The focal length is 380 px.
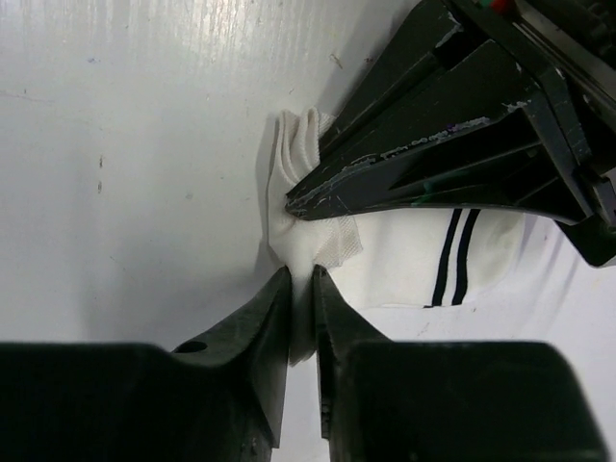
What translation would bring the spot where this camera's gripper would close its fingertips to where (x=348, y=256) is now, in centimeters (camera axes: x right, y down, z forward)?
(1.9, -0.7, 1.4)

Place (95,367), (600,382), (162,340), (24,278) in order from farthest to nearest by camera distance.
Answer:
1. (600,382)
2. (162,340)
3. (24,278)
4. (95,367)

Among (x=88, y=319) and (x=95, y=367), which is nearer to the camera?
(x=95, y=367)

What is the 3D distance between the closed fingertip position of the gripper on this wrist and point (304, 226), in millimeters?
19

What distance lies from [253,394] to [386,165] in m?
0.08

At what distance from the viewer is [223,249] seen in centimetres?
14.5

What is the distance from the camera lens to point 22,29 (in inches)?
3.89

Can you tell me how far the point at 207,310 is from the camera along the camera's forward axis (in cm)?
14.9

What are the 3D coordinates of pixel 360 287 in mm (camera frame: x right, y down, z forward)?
(21, 28, 180)

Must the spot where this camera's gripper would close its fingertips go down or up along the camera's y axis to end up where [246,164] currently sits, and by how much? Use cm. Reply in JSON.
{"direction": "up", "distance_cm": 4.2}

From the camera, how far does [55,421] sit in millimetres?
31

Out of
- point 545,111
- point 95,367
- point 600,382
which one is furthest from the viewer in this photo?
point 600,382

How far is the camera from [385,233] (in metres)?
0.18

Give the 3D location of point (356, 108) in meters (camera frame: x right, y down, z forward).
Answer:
(0.014, -0.041, 0.128)

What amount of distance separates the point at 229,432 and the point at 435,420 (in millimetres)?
43

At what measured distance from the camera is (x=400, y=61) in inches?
4.72

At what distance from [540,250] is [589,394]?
0.723ft

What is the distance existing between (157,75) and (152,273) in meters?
0.07

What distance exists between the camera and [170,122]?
0.401ft

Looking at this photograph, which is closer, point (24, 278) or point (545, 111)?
point (545, 111)

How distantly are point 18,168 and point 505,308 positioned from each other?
261 millimetres

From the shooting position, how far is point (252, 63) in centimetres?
12.8

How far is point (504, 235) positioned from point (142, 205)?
189 mm

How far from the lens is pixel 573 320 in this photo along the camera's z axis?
0.968 feet

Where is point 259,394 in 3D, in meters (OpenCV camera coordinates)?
(-0.011, 0.033, 0.075)

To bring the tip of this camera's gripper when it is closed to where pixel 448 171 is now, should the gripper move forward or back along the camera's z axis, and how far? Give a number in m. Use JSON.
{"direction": "back", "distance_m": 0.023}

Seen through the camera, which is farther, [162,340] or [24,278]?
[162,340]
